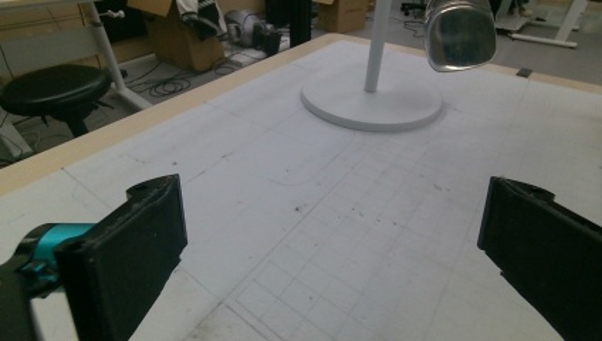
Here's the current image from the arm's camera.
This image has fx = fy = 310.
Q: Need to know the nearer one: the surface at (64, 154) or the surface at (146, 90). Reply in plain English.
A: Comparing the surface at (64, 154) and the surface at (146, 90), the smaller distance from the camera belongs to the surface at (64, 154).
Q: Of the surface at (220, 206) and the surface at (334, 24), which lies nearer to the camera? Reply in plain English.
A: In the depth comparison of the surface at (220, 206) and the surface at (334, 24), the closer one is the surface at (220, 206).
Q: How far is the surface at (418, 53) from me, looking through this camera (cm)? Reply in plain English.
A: The image puts the surface at (418, 53) at a depth of 68.4 centimetres.
